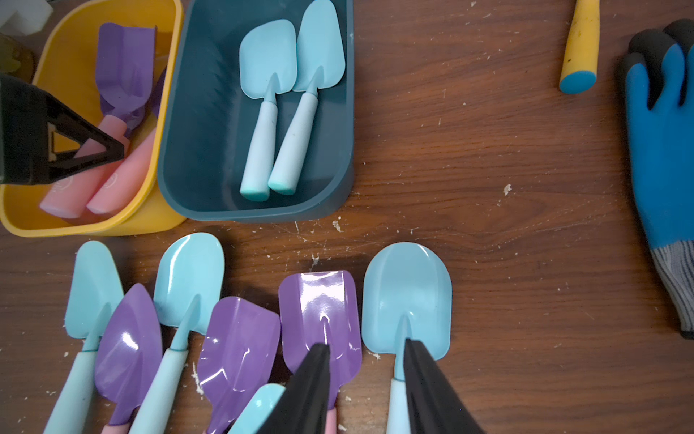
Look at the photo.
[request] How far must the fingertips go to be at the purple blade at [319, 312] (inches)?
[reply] 4.9 in away.
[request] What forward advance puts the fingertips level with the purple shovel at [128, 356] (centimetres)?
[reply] Roughly 9.0 cm.
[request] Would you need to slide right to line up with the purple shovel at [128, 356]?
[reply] No
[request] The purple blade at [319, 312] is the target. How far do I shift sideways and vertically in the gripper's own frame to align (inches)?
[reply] The in-plane displacement from the gripper axis to the purple blade at [319, 312] amounts to 1.5 in to the left and 3.0 in down.
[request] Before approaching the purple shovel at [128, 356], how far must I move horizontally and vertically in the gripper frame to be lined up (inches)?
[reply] Go 8.8 in to the left and 5.0 in down.
